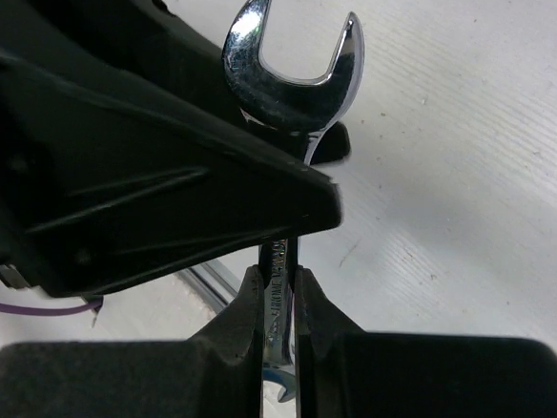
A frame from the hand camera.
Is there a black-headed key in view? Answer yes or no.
No
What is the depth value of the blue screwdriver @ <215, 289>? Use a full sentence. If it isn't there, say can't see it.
can't see it
Let me check the distance from the silver open-end wrench @ <294, 82> to the point at <112, 283>. Use a full sentence. If it isn't there, say can't see it.
The real-world distance between the silver open-end wrench @ <294, 82> and the point at <112, 283> is approximately 78 mm.
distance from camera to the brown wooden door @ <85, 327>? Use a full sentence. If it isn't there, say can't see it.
can't see it
